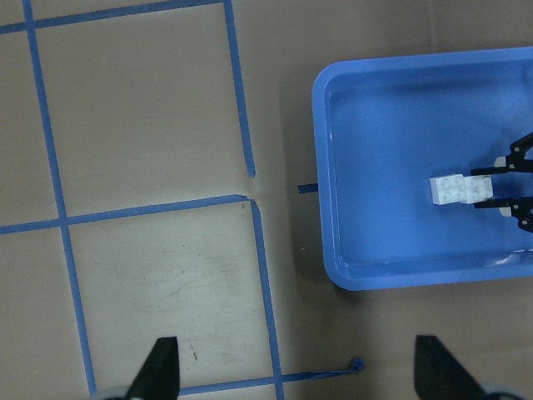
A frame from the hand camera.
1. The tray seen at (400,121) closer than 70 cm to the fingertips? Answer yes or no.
Yes.
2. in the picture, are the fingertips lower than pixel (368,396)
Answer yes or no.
No.
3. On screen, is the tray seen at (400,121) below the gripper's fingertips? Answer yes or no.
No.
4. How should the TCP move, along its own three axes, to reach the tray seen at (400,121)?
14.9 cm to the right, 12.2 cm up and 32.4 cm forward.
